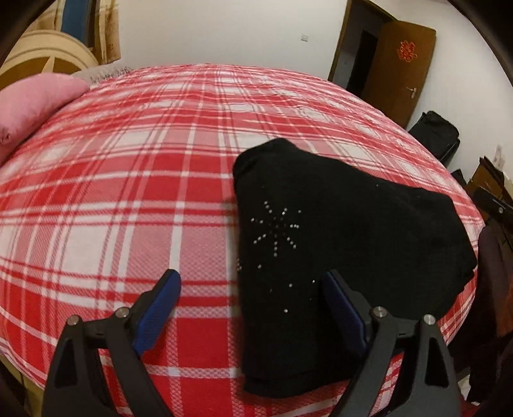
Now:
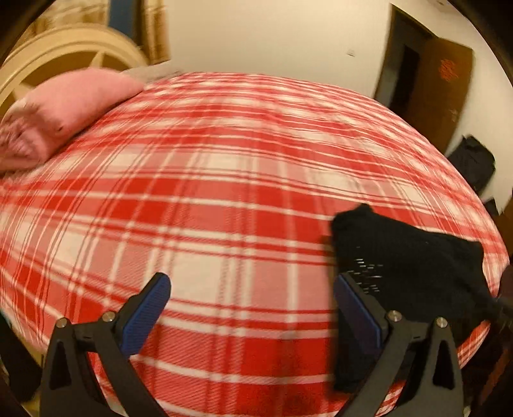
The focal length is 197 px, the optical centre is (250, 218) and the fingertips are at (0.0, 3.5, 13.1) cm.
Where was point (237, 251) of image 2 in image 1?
[120, 218]
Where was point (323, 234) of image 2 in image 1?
[224, 192]
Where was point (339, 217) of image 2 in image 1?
[241, 158]
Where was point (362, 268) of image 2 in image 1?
[268, 215]
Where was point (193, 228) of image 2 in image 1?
[88, 202]
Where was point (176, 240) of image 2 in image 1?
[73, 216]
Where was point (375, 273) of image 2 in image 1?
[290, 222]
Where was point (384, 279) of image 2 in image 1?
[306, 231]
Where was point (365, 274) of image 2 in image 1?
[273, 222]
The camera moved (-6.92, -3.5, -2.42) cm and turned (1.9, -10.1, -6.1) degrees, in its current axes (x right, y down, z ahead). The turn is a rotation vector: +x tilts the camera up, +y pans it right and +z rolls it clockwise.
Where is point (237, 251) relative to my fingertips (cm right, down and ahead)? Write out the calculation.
In image 1: (120, 218)
Lens distortion: too large to triangulate
Estimated depth: about 17.8 cm
Right of the camera = (x - centre x) * depth / focal length = (237 - 250) * 17.8 / 197 = -1.2 cm
Down from the camera = (y - centre y) * depth / focal length = (251 - 218) * 17.8 / 197 = 3.0 cm
From the fingertips = (right, down, depth) - fingertips = (-1.2, 3.0, 17.8) - (0.0, 3.5, 13.1) = (-1.2, -0.5, 4.7) cm
Is that point where the fingertips would close? no
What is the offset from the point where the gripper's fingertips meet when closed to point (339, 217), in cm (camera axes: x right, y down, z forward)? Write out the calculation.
In image 1: (241, 158)
Lens distortion: too large to triangulate
Estimated depth: about 18.3 cm
Right of the camera: about 8.9 cm
Down from the camera: about -0.1 cm
From the fingertips = (right, down, depth) - fingertips = (8.9, -0.1, 18.3) - (0.0, 3.5, 13.1) = (8.9, -3.6, 5.2) cm
Is that point where the fingertips would close? no
